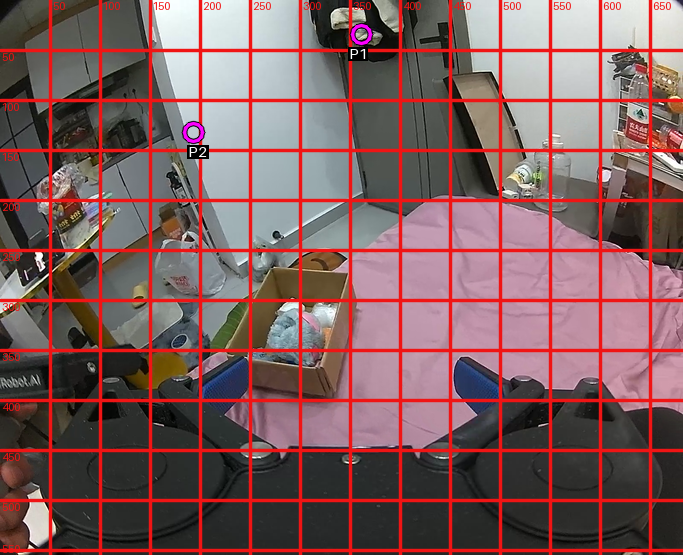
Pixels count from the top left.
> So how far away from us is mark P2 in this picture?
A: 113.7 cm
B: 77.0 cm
A: 113.7 cm
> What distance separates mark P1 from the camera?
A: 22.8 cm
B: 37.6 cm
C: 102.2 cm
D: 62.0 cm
C: 102.2 cm
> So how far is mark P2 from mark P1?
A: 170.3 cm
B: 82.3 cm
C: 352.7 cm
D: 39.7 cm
B: 82.3 cm
